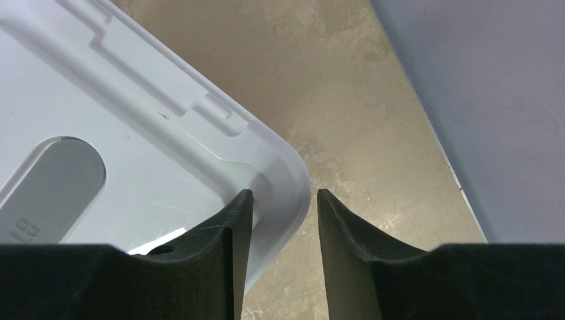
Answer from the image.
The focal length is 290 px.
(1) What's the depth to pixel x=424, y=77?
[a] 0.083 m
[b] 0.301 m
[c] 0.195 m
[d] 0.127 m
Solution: b
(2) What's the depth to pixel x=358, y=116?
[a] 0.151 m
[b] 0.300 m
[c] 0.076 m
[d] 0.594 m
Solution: b
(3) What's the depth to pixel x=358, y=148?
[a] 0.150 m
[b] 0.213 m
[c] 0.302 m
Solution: c
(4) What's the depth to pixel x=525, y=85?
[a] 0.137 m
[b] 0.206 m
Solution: b
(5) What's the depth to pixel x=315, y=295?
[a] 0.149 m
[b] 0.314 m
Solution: b
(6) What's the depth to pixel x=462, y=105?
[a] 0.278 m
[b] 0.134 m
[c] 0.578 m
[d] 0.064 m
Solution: a
